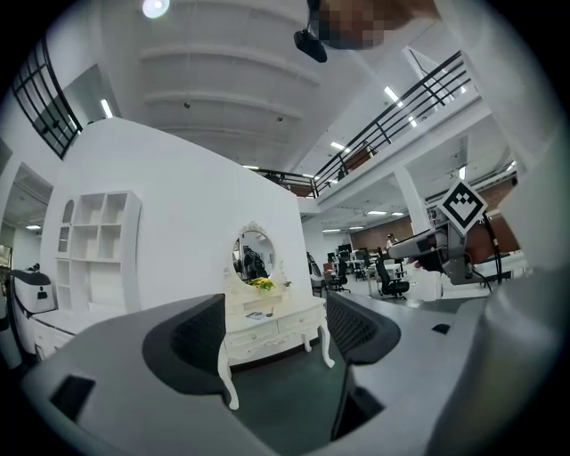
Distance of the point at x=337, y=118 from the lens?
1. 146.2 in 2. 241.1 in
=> 1
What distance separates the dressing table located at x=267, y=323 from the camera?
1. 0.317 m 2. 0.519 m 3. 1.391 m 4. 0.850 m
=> 4
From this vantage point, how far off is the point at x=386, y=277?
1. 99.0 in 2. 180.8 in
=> 1
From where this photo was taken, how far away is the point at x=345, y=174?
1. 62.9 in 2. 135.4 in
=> 2
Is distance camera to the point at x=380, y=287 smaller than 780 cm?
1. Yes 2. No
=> 1
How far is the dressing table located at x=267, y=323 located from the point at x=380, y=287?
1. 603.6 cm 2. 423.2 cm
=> 2
